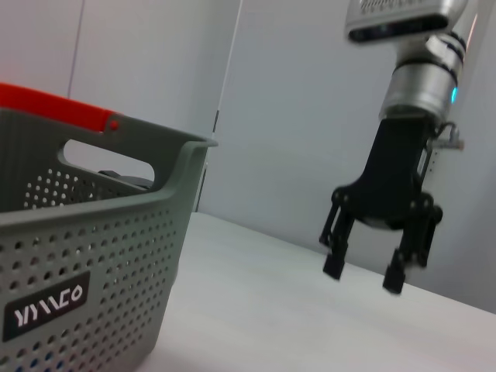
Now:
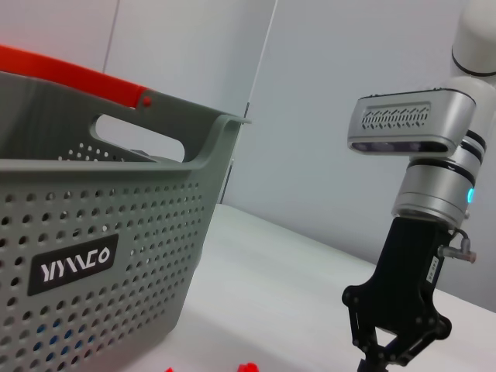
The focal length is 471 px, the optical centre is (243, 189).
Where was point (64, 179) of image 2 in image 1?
[32, 227]
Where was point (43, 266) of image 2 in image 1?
[16, 312]
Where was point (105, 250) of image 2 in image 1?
[78, 288]
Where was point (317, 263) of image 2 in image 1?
[293, 267]
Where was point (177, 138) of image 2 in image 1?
[146, 161]
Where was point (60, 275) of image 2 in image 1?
[34, 318]
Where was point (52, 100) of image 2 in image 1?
[18, 127]
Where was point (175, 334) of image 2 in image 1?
[154, 355]
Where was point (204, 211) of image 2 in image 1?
[176, 234]
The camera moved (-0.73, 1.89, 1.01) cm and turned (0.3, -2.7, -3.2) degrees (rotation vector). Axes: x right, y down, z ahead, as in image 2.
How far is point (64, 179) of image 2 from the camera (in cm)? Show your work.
Same point in image 1: (32, 227)
Lens distortion: small
Without the rotation = (32, 227) rotated by (-0.3, 2.7, 3.2) degrees = (56, 218)
Shift in y = 218 - 179 = 39 px
Pixels from centre = 218 - 189 = 29 px
Depth = (focal length * move down - pixels from centre * move ahead) / shift = (471 * 1.89 - 29 * 1.01) / 39 = (890.19 - 29.29) / 39 = 860.9 / 39 = 22.1 cm
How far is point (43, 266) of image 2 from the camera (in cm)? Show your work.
Same point in image 1: (16, 312)
Lens distortion: small
Without the rotation = (16, 312) rotated by (-0.3, 2.7, 3.2) degrees = (36, 300)
Shift in y = 300 - 266 = 34 px
Pixels from centre = 300 - 189 = 111 px
Depth = (focal length * move down - pixels from centre * move ahead) / shift = (471 * 1.89 - 111 * 1.01) / 34 = (890.19 - 112.11) / 34 = 778.08 / 34 = 22.9 cm
